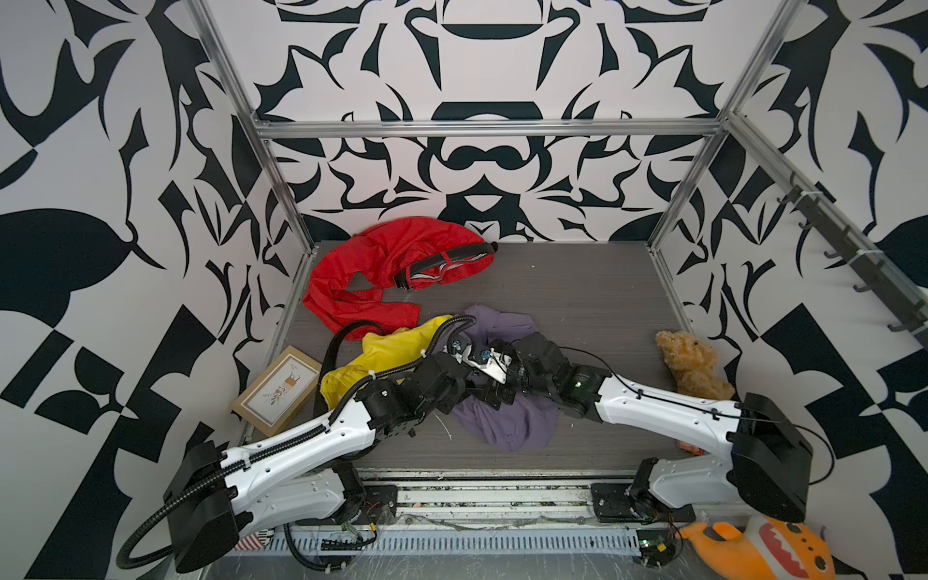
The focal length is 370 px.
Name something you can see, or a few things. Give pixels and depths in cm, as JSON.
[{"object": "purple trousers", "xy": [528, 421], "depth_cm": 79.1}, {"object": "brown teddy bear", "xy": [691, 361], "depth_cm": 87.7}, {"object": "white cable duct", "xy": [442, 541], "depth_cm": 71.7}, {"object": "black belt in red trousers", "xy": [402, 280], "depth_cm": 103.1}, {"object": "orange monster plush toy", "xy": [765, 548], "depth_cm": 64.9}, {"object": "framed picture", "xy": [276, 393], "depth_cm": 89.5}]
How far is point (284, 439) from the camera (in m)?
0.462
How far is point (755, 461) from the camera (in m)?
0.409
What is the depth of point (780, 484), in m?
0.414
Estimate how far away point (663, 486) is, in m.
0.620
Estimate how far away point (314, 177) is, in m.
1.071
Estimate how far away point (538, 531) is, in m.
0.729
